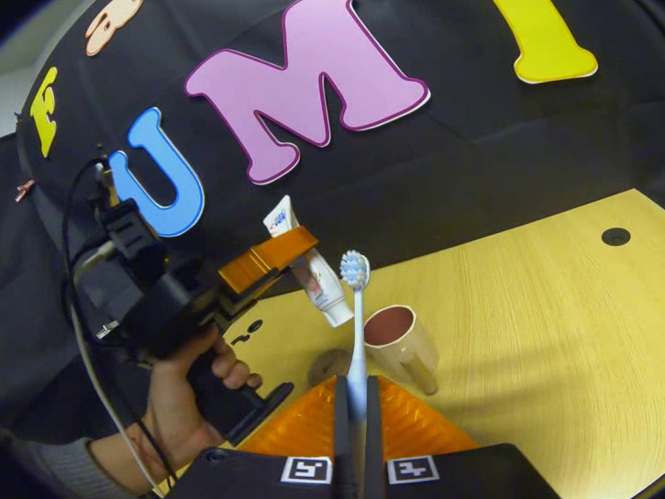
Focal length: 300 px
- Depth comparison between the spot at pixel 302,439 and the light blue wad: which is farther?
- not in frame
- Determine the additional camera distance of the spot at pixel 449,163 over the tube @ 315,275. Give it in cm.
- ~16.3 centimeters
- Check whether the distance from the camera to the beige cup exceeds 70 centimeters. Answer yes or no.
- no
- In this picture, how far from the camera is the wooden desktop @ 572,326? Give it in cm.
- ~25.8 centimeters
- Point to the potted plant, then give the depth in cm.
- not found
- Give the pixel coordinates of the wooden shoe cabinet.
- no wooden shoe cabinet visible
